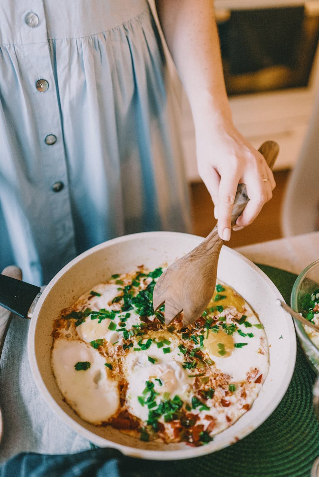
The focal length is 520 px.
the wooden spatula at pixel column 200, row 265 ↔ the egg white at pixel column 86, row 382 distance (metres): 0.172
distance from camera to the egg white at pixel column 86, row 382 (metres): 0.539
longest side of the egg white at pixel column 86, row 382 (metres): 0.096
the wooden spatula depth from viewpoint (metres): 0.559
